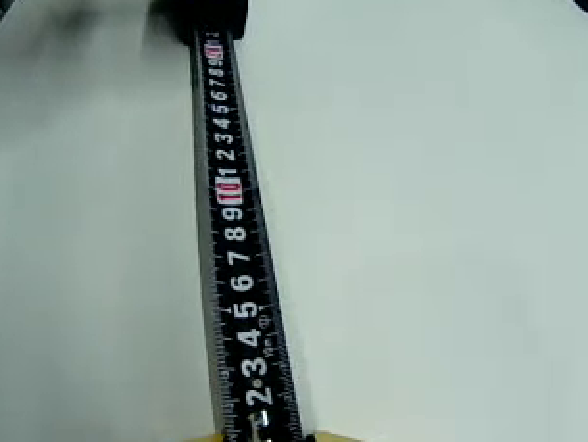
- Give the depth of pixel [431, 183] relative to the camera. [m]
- Around 0.183 m.
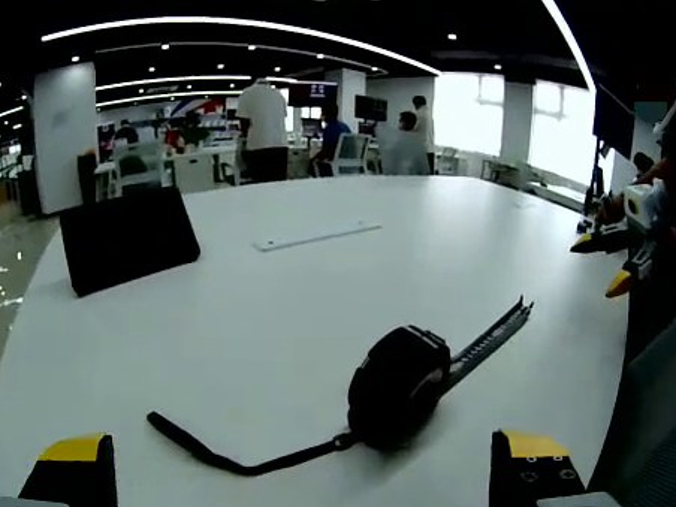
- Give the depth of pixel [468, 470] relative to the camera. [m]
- Around 0.193 m.
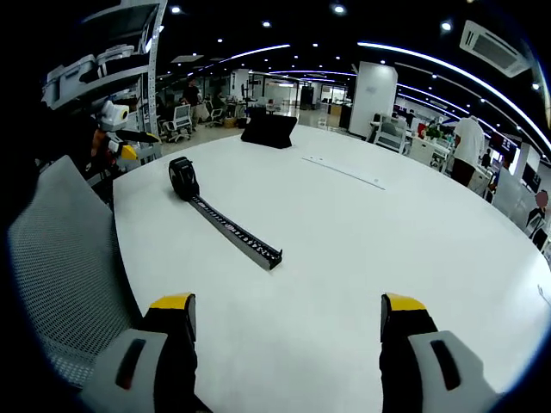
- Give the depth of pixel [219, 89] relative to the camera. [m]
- Around 5.097 m.
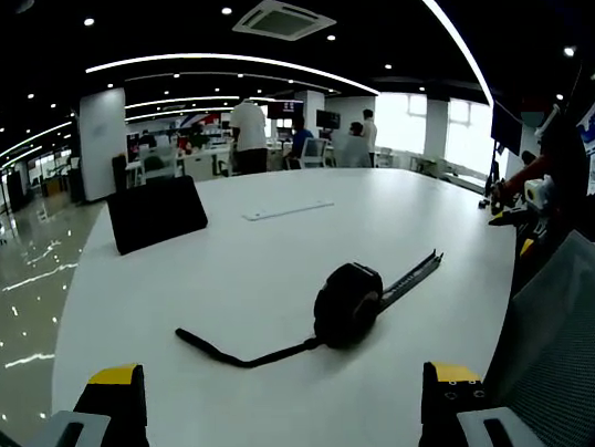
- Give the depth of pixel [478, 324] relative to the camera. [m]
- Around 0.256 m.
